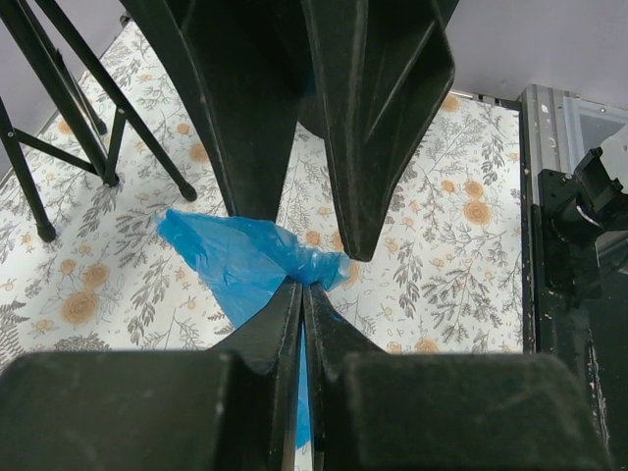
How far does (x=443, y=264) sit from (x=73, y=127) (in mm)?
471

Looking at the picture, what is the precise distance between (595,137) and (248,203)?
724 mm

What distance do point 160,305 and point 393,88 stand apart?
407mm

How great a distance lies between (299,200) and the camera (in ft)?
1.754

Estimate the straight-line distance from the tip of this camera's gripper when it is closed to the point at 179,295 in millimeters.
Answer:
349

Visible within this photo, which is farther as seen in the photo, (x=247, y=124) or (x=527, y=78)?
(x=527, y=78)

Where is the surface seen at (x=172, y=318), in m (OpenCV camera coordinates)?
(-0.156, 0.092, 0.446)

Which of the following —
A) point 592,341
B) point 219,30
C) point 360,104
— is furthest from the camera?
point 592,341

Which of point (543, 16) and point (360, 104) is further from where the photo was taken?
point (543, 16)

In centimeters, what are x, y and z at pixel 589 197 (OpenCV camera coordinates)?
(33.9, -4.9, 45.5)

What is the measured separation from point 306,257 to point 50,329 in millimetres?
426

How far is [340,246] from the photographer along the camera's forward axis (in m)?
0.506

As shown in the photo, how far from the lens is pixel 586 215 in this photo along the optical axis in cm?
47.9

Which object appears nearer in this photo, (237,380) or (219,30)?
(237,380)

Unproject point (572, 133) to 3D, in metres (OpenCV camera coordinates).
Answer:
(0.446, -0.176, 0.637)

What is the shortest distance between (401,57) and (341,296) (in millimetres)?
374

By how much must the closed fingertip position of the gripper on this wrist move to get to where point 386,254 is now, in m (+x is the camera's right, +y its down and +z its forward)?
(0.106, 0.002, 0.356)

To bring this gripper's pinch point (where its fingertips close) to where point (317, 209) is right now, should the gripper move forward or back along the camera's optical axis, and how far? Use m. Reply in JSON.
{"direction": "forward", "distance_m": 0.381}

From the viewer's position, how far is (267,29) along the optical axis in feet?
0.476

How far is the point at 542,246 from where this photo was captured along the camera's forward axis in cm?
52.6

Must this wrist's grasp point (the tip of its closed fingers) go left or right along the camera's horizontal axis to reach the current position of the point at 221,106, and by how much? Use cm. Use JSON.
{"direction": "left", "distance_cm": 2.8}

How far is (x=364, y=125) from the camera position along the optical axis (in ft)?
0.376

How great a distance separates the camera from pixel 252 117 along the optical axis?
0.146 m

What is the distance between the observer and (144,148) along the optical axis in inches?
21.92

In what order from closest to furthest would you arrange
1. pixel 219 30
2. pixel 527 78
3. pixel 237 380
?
pixel 237 380
pixel 219 30
pixel 527 78

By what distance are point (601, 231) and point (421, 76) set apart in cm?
48.9

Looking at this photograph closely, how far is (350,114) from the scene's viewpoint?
0.106m
